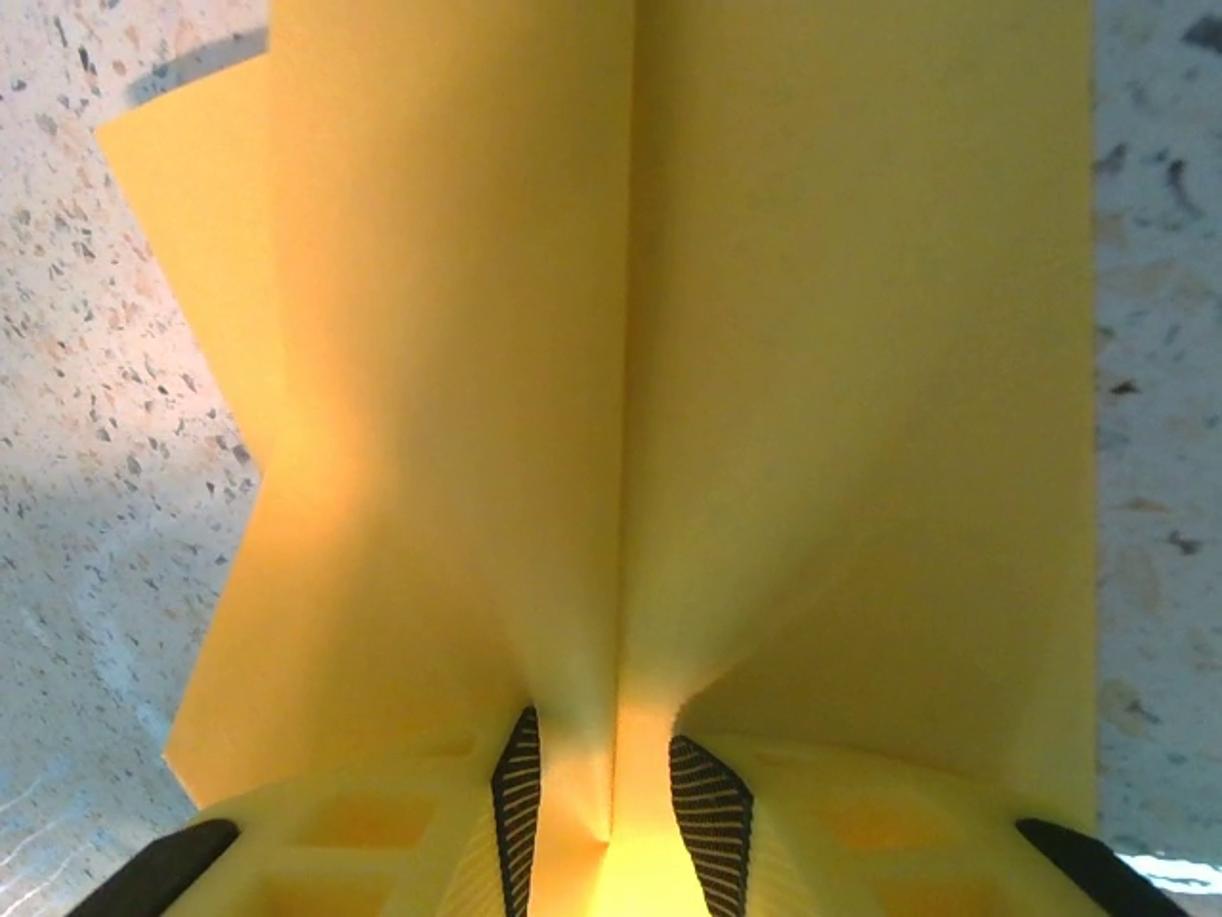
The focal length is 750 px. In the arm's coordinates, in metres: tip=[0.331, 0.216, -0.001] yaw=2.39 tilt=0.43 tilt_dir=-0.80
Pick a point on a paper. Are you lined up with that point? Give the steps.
Paper: pixel (676, 310)
Where the gripper would land: (624, 743)
Error right in the image ≈ 0.006 m
Error up in the image ≈ 0.055 m
Image right, in the arm's axes = (cos(yaw), sin(yaw)) = (cos(2.39), sin(2.39)) = (-0.731, 0.683)
Image up, in the arm's axes = (-sin(yaw), cos(yaw)) = (-0.683, -0.731)
Move = error right * image right + error up * image up = 0.006 * (-0.731, 0.683) + 0.055 * (-0.683, -0.731) = (-0.042, -0.036) m
New position = tip + move = (0.331, 0.216) + (-0.042, -0.036) = (0.289, 0.180) m
Length of the move = sqrt((-0.042)^2 + (-0.036)^2) = 0.055 m
Lined up (within 0.02 m)? 0.055 >= 0.02, so no
